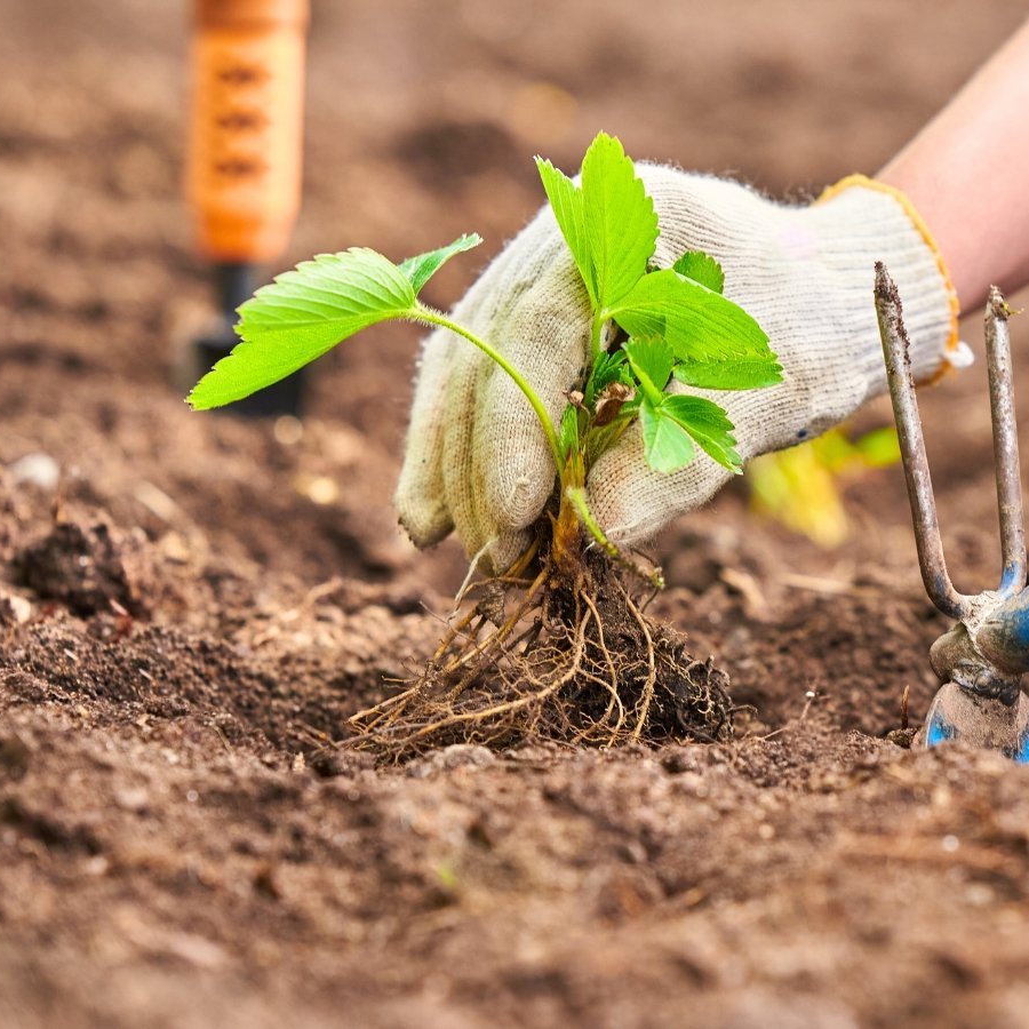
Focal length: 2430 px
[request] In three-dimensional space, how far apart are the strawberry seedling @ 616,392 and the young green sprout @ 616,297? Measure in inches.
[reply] 1.8
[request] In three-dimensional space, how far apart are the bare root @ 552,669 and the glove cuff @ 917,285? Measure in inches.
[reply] 8.0
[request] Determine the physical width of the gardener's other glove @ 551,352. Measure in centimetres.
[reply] 11.9
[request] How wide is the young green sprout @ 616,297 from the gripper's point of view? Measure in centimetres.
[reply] 17.7
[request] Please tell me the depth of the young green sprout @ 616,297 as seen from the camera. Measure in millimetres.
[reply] 813
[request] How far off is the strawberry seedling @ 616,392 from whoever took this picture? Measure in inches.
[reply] 33.3
